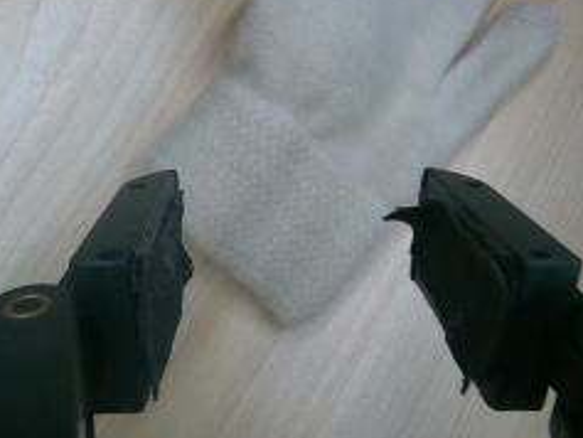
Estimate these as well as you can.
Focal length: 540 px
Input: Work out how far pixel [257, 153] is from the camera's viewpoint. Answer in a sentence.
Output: The depth of pixel [257, 153] is 16.8 centimetres.
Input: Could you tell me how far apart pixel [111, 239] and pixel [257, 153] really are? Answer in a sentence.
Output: The distance of pixel [111, 239] from pixel [257, 153] is about 9.4 centimetres.
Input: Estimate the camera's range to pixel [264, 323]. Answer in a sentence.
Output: Pixel [264, 323] appears at a camera distance of 17.9 centimetres.
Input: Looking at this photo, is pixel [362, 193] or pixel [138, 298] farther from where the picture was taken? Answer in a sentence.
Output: For pixel [362, 193] versus pixel [138, 298], the deeper object is pixel [362, 193].
